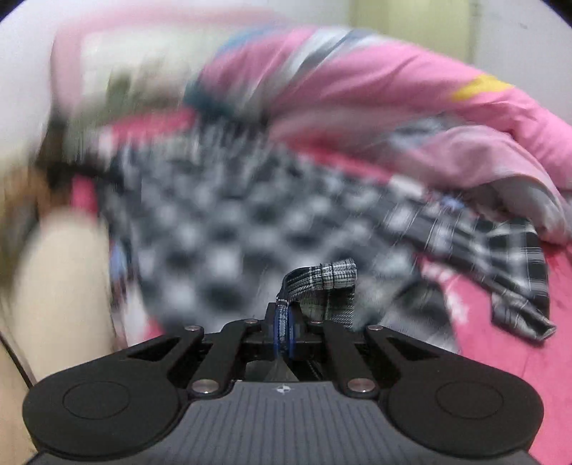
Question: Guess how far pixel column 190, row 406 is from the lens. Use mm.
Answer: 51 mm

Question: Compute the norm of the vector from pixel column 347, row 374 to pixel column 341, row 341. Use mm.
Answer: 22 mm

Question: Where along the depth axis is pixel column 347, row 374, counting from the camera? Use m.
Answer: 0.066 m

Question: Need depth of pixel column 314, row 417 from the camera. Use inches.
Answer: 2.0 in

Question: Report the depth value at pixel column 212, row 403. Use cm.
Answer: 5.3 cm

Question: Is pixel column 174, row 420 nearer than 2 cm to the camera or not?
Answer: No

